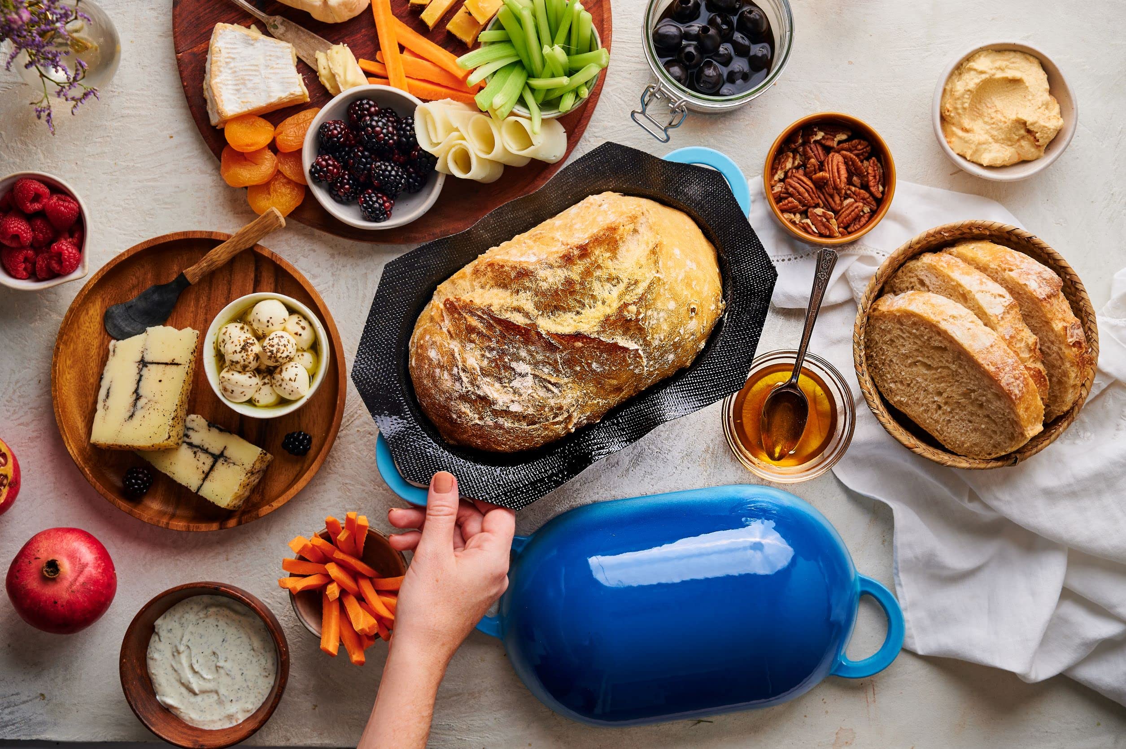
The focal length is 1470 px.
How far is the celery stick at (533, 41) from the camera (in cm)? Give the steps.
Edges: (524, 6), (540, 77)
Real span ≈ 5.4 cm
Span in the image = √((540 - 524)² + (77 - 6)²) = 73 px
Depth = focal length · real span / span in the image = 1470 · 5.4 / 73 = 108.7 cm
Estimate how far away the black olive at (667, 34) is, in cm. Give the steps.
Edges: (667, 18), (667, 54)
Real span ≈ 2.8 cm
Span in the image = 54 - 18 = 36 px
Depth = focal length · real span / span in the image = 1470 · 2.8 / 36 = 114.3 cm
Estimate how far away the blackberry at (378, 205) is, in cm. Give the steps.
Edges: (358, 201), (394, 201)
Real span ≈ 2.7 cm
Span in the image = 394 - 358 = 36 px
Depth = focal length · real span / span in the image = 1470 · 2.7 / 36 = 110.3 cm
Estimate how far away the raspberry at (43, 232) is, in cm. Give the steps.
Edges: (43, 215), (43, 248)
Real span ≈ 2.5 cm
Span in the image = 248 - 215 = 33 px
Depth = focal length · real span / span in the image = 1470 · 2.5 / 33 = 111.4 cm
